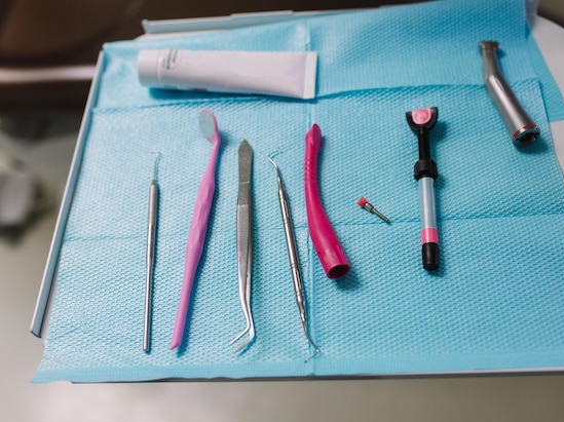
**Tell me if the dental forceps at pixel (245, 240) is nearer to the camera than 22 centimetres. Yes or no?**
no

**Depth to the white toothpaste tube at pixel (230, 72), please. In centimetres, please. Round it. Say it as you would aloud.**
fifty-one centimetres

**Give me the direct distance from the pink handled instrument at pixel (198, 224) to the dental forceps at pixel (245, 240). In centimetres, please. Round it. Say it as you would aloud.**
four centimetres

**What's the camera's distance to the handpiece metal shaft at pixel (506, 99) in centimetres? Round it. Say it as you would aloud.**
forty-eight centimetres

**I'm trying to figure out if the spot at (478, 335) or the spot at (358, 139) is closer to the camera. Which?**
the spot at (478, 335)

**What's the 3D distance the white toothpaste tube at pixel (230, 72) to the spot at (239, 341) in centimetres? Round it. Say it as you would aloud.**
twenty-one centimetres

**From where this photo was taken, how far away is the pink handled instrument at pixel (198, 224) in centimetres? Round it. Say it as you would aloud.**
forty-five centimetres

